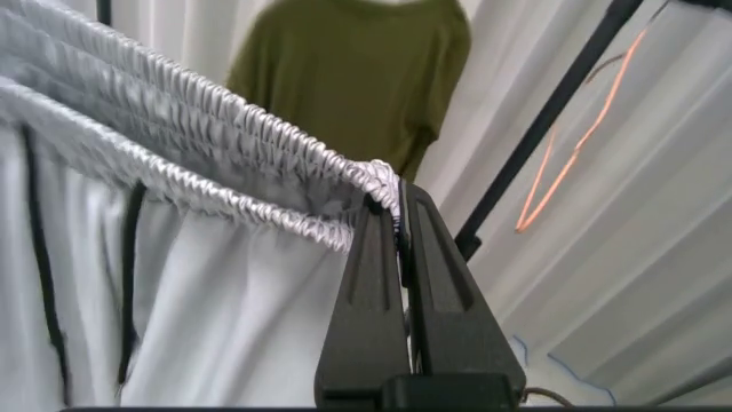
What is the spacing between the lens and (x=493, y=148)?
1.073 m

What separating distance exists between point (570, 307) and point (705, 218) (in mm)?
453

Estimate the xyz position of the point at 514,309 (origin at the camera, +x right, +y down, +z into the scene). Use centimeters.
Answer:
(52.9, 35.9, 128.8)

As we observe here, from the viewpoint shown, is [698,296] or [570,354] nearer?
[698,296]

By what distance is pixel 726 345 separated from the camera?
1.078 meters

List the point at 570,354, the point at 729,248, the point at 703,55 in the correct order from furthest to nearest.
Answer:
the point at 570,354
the point at 729,248
the point at 703,55

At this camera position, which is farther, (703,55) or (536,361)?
(536,361)

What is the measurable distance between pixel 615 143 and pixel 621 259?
355mm

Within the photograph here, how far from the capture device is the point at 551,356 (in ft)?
4.493

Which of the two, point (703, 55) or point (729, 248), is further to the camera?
point (729, 248)

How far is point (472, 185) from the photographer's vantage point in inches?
45.14

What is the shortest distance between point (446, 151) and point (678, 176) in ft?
1.963

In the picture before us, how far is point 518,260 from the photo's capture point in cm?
123.3

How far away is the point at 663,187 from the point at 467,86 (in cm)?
58.4

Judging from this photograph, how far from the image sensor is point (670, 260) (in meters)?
1.047

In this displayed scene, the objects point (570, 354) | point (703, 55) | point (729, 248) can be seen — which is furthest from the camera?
point (570, 354)

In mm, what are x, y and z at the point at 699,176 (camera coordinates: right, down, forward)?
(854, -77, 924)

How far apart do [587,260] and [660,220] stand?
0.220 metres

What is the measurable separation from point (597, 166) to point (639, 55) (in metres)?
0.294

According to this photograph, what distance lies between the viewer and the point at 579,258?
1129mm

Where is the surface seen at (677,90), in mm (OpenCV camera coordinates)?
(751, -277, 868)

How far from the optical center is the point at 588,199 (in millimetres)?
1055

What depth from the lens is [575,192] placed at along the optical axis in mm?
1065
